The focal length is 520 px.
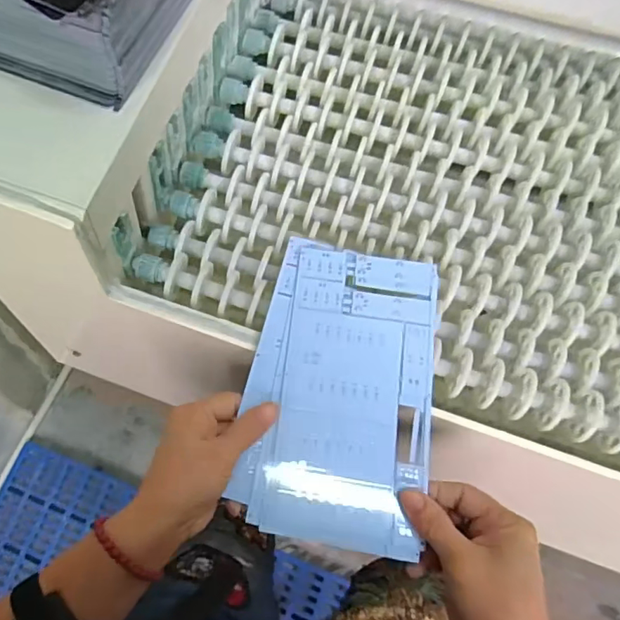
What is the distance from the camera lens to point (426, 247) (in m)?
0.48

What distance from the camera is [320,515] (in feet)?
1.17

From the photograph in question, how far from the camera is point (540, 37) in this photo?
2.001 feet

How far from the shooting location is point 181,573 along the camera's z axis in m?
0.56

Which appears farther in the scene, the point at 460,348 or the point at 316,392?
the point at 460,348

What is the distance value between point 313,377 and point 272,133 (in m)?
0.25

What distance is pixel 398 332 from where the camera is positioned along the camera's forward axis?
417 mm

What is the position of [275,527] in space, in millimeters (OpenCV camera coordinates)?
(-26, 150, 346)

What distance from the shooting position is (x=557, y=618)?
1.25 metres

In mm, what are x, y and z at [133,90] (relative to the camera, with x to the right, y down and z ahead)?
(-125, -150, 360)

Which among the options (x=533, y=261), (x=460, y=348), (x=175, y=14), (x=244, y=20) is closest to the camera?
(x=175, y=14)

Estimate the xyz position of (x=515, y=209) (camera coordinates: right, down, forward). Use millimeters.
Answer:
(172, -85, 516)

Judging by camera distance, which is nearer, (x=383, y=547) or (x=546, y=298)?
(x=383, y=547)

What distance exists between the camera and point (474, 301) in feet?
1.52

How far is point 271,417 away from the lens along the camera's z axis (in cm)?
36.5

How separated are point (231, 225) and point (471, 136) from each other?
244 millimetres

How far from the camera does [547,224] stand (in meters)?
0.51

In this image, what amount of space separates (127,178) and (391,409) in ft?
0.84

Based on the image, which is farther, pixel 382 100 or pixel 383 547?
pixel 382 100

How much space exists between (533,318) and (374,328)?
13.9cm

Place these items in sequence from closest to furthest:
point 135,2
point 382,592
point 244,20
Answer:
point 135,2 → point 244,20 → point 382,592

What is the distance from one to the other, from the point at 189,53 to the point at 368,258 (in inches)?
8.57

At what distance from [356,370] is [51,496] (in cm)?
105.3
